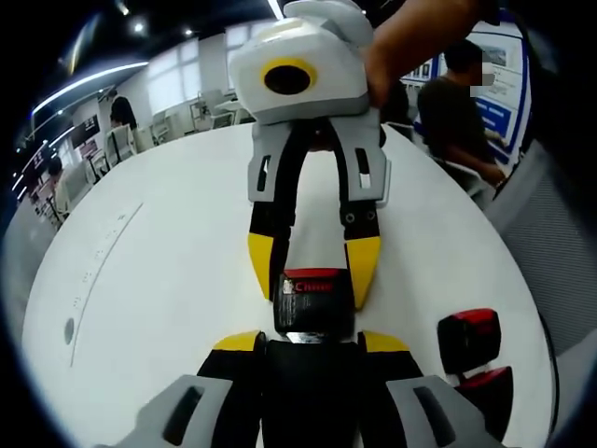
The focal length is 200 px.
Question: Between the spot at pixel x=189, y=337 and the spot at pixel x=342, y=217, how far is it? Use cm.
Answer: 14.4

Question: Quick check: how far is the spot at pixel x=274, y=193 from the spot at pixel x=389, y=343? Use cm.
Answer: 11.3

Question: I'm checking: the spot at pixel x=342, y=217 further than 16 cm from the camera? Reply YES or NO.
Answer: NO

